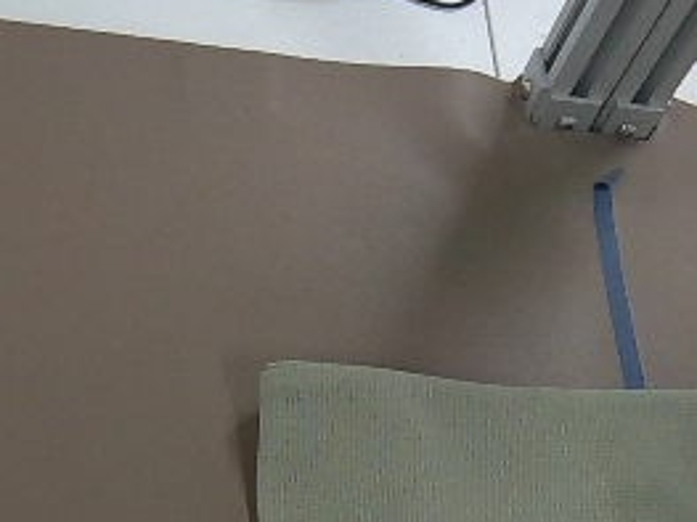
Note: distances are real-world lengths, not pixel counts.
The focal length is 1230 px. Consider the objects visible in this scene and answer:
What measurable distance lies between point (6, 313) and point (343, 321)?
0.441ft

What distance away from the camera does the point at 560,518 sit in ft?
1.616

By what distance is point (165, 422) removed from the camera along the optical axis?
476 mm

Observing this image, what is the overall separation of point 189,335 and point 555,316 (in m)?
0.164

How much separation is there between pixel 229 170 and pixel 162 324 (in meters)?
0.085

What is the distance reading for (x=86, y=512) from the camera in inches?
17.65

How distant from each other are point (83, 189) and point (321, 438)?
146 mm

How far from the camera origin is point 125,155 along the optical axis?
0.543 m

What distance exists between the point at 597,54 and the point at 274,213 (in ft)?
0.543

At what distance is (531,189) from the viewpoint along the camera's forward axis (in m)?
0.588

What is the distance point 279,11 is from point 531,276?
287mm

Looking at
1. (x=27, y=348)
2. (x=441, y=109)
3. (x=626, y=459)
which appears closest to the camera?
(x=27, y=348)

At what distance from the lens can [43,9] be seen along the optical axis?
72.3cm

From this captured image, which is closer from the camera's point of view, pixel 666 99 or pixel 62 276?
pixel 62 276

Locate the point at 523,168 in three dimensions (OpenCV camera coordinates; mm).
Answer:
(84, -44, 594)

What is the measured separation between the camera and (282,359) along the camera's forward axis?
0.506 m

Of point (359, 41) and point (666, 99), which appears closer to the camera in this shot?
point (666, 99)

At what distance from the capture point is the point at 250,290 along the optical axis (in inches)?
20.45

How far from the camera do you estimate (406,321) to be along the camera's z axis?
530 millimetres

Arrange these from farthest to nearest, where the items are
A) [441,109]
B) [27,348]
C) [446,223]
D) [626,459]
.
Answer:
[441,109], [446,223], [626,459], [27,348]

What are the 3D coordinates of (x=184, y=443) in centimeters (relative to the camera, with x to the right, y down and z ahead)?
(-6.3, 7.0, 47.3)

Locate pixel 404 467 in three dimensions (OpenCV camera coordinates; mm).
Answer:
(22, 83, 487)
